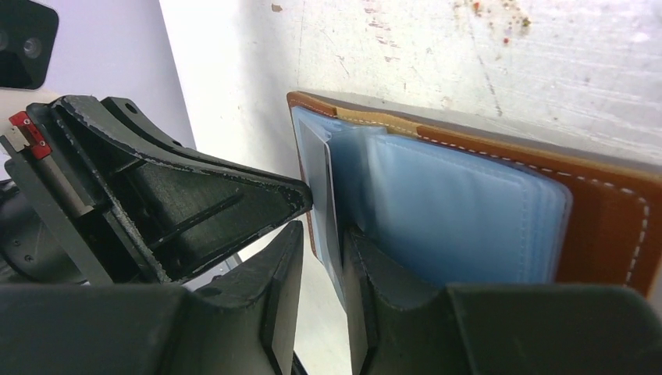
Q: distance from camera to the point at (85, 122)? Use cm.
A: Close to 14.8cm.
Q: Can you tell how far the point at (58, 90) is from the camera? Use cm.
A: It's about 48.5cm away.
Q: Camera-to-point at (179, 219) range? Use cm.
A: Roughly 17.0cm.
Q: camera to the point at (563, 189) distance pls
Use cm.
A: Approximately 7.0cm.
Q: Can you tell me whether the point at (561, 198) or the point at (108, 276) is closer to the camera?
A: It looks like the point at (561, 198) is nearer.
Q: Between the point at (223, 139) and the point at (179, 219), what's the distance? Use cm.
A: About 21.2cm.
